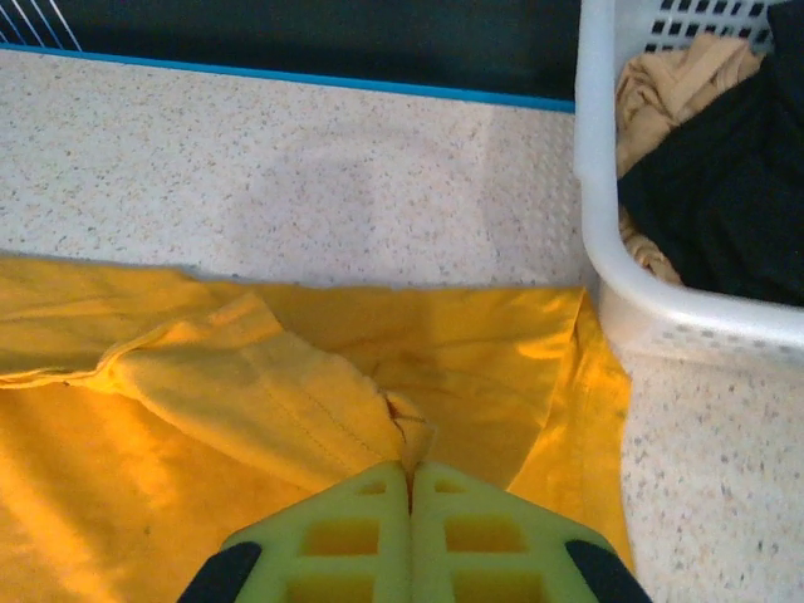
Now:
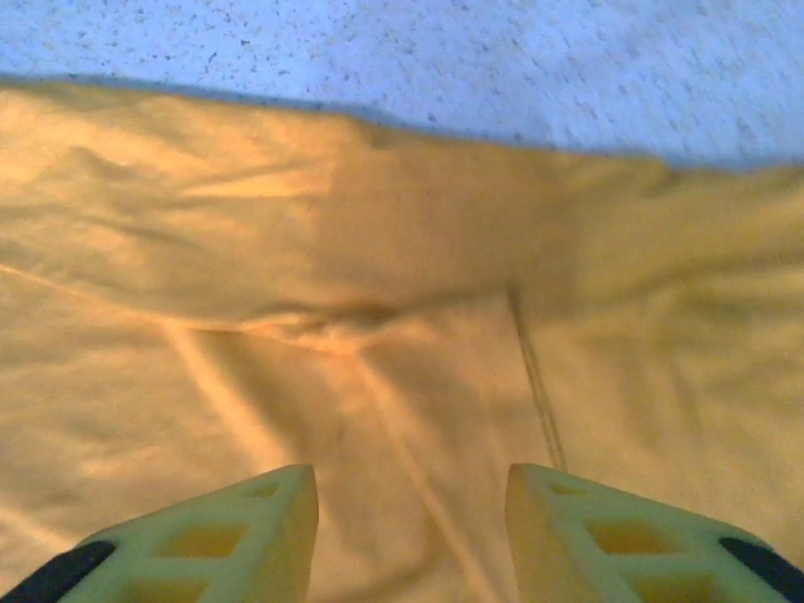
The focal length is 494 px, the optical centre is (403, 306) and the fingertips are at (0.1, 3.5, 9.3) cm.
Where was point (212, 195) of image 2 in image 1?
[37, 315]
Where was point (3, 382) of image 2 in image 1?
out of view
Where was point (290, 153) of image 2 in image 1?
[119, 288]
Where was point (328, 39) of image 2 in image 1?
[159, 225]
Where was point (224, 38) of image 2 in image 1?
[74, 226]
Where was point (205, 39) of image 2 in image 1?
[57, 227]
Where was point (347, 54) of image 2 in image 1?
[173, 235]
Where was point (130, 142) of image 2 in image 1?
out of view
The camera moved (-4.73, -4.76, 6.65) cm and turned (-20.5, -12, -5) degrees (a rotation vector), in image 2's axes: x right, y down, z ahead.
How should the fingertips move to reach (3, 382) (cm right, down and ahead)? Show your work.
Same point in image 1: out of view, so can't triangulate
Depth ≈ 24.3 cm
Right of the camera ≈ -20.0 cm
Down from the camera ≈ 3.8 cm
From the fingertips = (right, down, depth) - fingertips = (-20.0, 3.8, 24.3) - (0.1, 3.5, 9.3) = (-20.1, 0.3, 15.0) cm
Between the fingers? no
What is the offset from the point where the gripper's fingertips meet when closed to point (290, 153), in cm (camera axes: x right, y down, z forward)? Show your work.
Same point in image 1: (119, 288)
Lens distortion: too large to triangulate
Depth ≈ 22.6 cm
Right of the camera = (x - centre x) × depth / focal length = (290 - 403) × 22.6 / 494 = -5.2 cm
Down from the camera = (y - centre y) × depth / focal length = (153 - 306) × 22.6 / 494 = -7.0 cm
From the fingertips = (right, down, depth) - fingertips = (-5.2, -7.0, 22.6) - (0.1, 3.5, 9.3) = (-5.3, -10.5, 13.3) cm
Between the fingers? no
